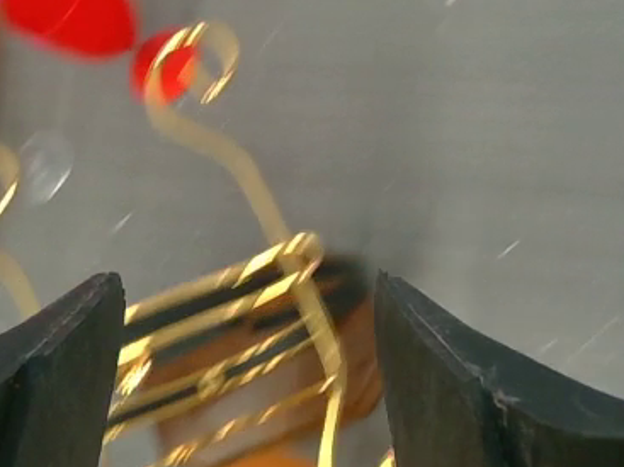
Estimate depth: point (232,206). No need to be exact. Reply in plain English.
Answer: Somewhere near 58 cm.
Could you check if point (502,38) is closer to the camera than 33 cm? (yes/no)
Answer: no
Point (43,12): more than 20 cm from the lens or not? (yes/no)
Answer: yes
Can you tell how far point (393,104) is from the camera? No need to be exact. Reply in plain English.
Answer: Point (393,104) sits about 55 cm away.
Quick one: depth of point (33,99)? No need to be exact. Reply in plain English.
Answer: Estimated at 68 cm.
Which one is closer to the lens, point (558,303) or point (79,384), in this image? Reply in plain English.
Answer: The closer one is point (79,384).
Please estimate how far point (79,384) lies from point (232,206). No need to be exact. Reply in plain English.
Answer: ~48 cm
